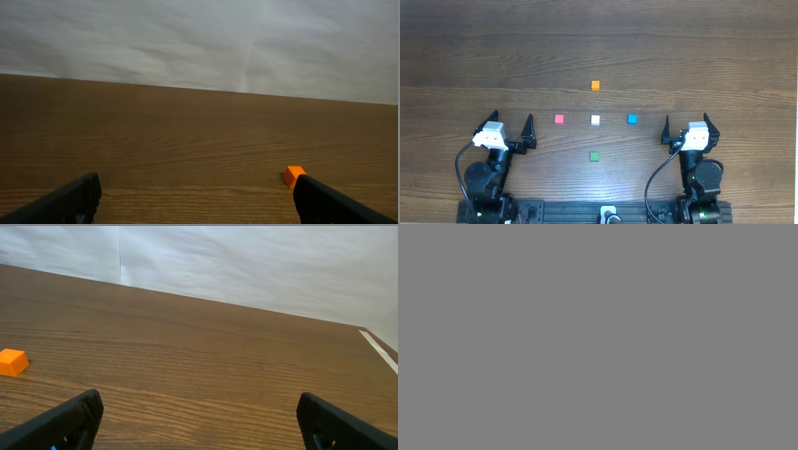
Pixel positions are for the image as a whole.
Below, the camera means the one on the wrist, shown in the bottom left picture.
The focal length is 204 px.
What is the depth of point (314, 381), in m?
0.39
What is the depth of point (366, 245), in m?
0.52
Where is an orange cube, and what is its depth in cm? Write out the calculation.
Position in the image: (12, 362)
Edge pixels: (14, 350), (14, 376)
Span in the image = 376 - 350 = 26 px
Real span: about 3.7 cm
Depth = focal length * real span / span in the image = 204 * 3.7 / 26 = 29.0 cm
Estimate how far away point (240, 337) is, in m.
0.48
